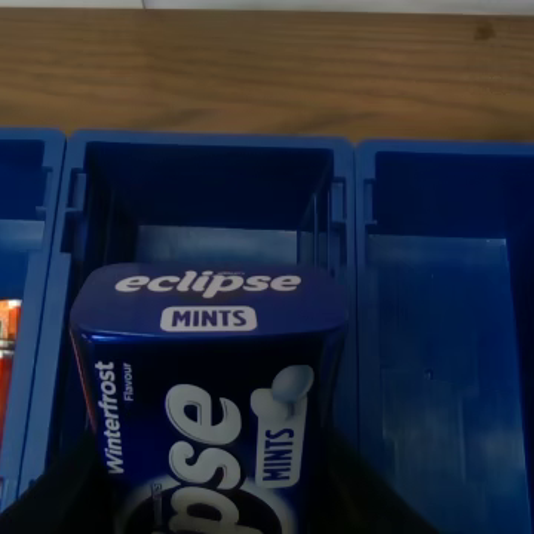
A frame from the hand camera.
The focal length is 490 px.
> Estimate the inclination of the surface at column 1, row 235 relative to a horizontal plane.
1 deg
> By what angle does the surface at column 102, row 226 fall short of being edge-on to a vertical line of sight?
1 deg
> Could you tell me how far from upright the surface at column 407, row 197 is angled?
4 deg
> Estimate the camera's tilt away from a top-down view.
15 deg
